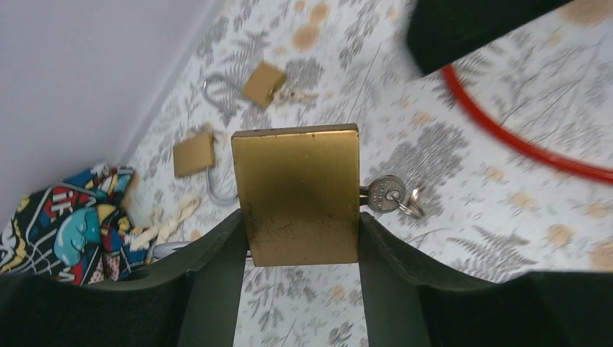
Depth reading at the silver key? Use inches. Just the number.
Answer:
5.5
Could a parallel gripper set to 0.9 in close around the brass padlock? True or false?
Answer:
false
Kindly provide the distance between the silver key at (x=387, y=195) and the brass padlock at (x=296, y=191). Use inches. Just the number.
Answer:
1.7
